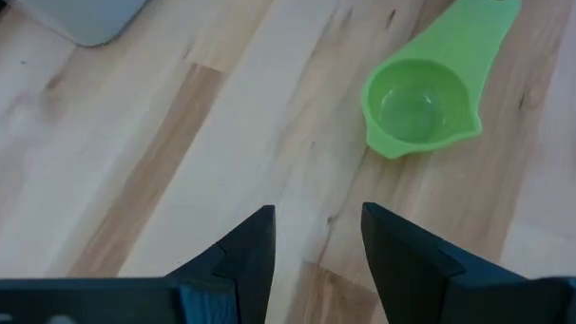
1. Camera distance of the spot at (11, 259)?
Approximately 18.1 centimeters.
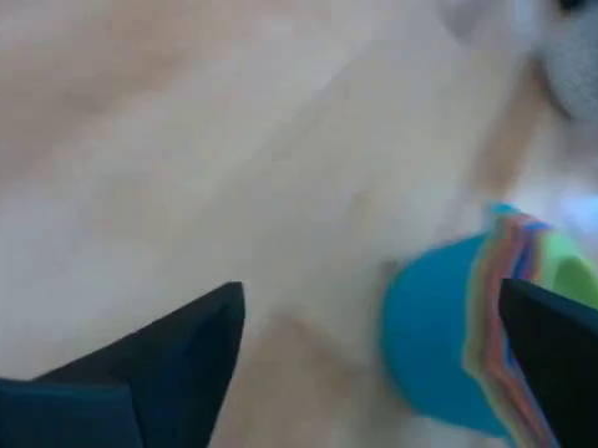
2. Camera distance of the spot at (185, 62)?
Approximately 16.6 centimeters.
